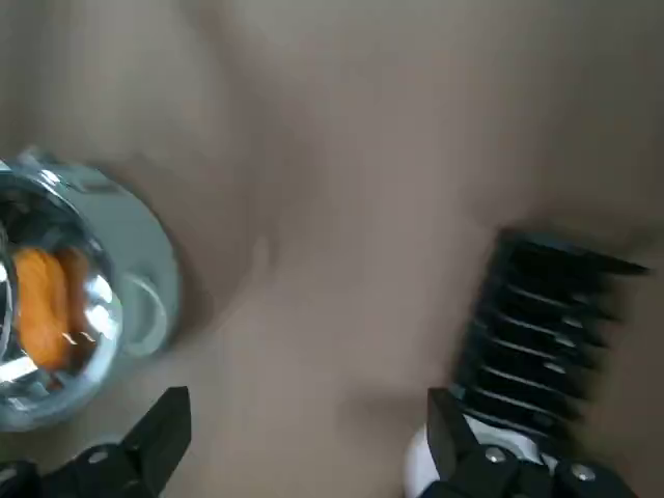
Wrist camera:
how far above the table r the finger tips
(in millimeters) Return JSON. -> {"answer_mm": 319}
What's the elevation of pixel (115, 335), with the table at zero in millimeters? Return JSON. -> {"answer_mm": 131}
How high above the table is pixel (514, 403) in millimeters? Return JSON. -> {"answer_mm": 45}
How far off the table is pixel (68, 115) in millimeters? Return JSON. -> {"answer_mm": 0}
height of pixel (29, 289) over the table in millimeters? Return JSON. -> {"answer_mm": 102}
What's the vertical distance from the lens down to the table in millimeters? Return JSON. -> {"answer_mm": 466}
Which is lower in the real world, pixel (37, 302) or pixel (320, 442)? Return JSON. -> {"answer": "pixel (320, 442)"}
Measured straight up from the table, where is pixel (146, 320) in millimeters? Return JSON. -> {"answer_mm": 72}
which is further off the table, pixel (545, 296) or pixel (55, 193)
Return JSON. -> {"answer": "pixel (55, 193)"}
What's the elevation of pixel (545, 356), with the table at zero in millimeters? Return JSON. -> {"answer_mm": 39}
